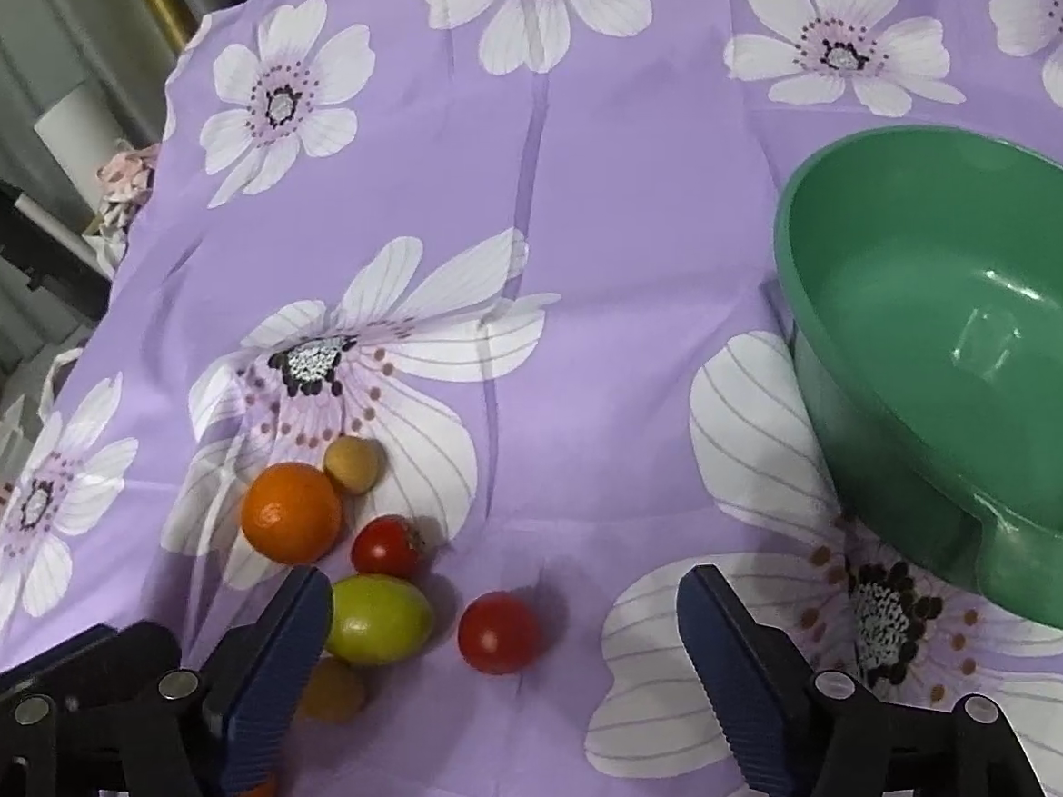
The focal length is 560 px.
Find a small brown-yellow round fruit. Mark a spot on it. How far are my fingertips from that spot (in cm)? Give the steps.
Where the fingertips would meet: at (512, 577), depth: about 12.9 cm
Small brown-yellow round fruit: at (354, 462), depth: about 24.1 cm
Ahead = object depth - fingertip depth = 24.1 - 12.9 = 11.2 cm
Right of the fingertips: about -6.9 cm
Down from the fingertips: about -1.9 cm
Total distance = sqrt(ahead^2 + right^2 + down^2) = sqrt(11.2^2 + (-6.9)^2 + (-1.9)^2) = 13.3 cm
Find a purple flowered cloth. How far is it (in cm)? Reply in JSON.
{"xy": [471, 175], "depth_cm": 38.3}
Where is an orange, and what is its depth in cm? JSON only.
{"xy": [289, 512], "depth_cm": 21.4}
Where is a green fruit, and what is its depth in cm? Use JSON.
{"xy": [380, 614], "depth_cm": 17.9}
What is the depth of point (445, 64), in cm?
46.1
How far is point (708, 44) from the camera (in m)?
0.394
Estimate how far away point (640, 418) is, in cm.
21.3
